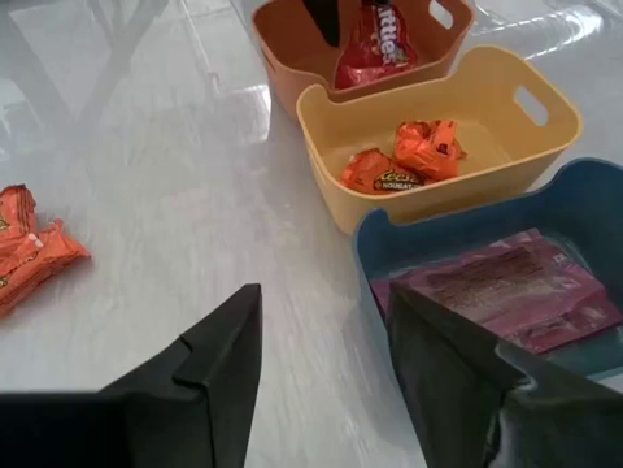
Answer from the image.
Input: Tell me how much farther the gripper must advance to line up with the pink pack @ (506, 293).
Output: 0.109 m.
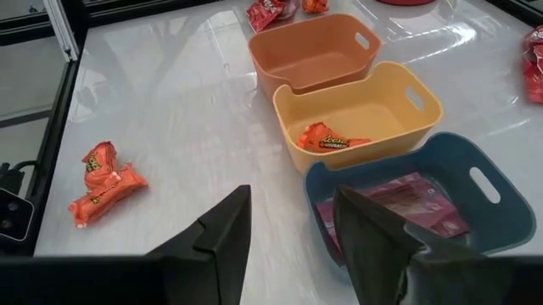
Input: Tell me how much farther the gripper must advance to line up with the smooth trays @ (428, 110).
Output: 0.179 m.
